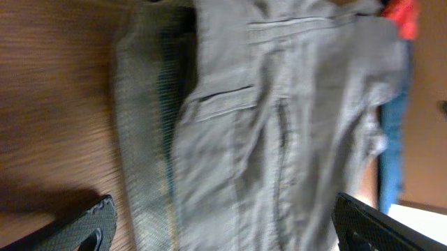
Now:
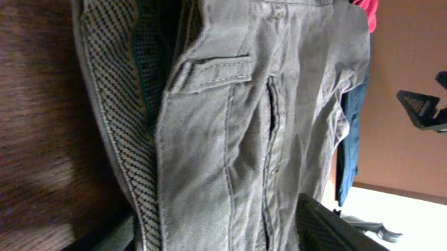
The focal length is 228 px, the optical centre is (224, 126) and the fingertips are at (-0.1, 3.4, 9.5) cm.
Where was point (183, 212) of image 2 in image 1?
[194, 212]
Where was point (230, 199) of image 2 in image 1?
[236, 205]
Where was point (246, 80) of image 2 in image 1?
[250, 106]
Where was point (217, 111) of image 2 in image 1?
[223, 133]
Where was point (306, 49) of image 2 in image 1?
[322, 68]
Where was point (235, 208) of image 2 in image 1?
[241, 214]
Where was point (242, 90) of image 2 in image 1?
[248, 114]
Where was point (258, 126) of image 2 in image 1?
[265, 143]
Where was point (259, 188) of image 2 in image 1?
[266, 198]
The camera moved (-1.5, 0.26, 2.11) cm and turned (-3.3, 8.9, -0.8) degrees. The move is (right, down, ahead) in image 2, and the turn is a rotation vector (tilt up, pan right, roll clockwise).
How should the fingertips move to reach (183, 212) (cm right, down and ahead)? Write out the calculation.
Match in image 1: (194, 212)
Lens distortion: small
Corrected for the turn = (194, 212) rotated by (3.3, -8.9, 0.8) degrees = (157, 199)
Shift in x = 157 - 183 = -26 px
Pixels from centre = 157 - 224 = -67 px
Depth = (focal length * move right - pixels from centre * move ahead) / shift = (228 * (-1.5) - (-67) * 2.11) / (-26) = (-342 - (-141.37)) / (-26) = -200.63 / (-26) = 7.7 cm
Right of the camera = (x - centre x) * depth / focal length = (183 - 224) * 7.7 / 228 = -1.4 cm
Down from the camera = (y - centre y) * depth / focal length = (212 - 126) * 7.7 / 228 = 2.9 cm
Offset = (right, down, depth) - fingertips = (-1.4, 2.9, 7.7) - (-0.1, 3.4, 9.5) = (-1.3, -0.5, -1.8) cm
Between the fingers? maybe
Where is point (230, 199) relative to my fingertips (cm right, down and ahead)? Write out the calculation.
Match in image 1: (236, 205)
Lens distortion: small
Corrected for the turn = (236, 205) rotated by (3.3, -8.9, 0.8) degrees = (200, 191)
Shift in x = 200 - 230 = -30 px
Pixels from centre = 200 - 224 = -24 px
Depth = (focal length * move right - pixels from centre * move ahead) / shift = (228 * (-1.5) - (-24) * 2.11) / (-30) = (-342 - (-50.64)) / (-30) = -291.36 / (-30) = 9.7 cm
Right of the camera = (x - centre x) * depth / focal length = (230 - 224) * 9.7 / 228 = 0.3 cm
Down from the camera = (y - centre y) * depth / focal length = (199 - 126) * 9.7 / 228 = 3.1 cm
Offset = (right, down, depth) - fingertips = (0.3, 3.1, 9.7) - (-0.1, 3.4, 9.5) = (0.4, -0.3, 0.2) cm
Between the fingers? yes
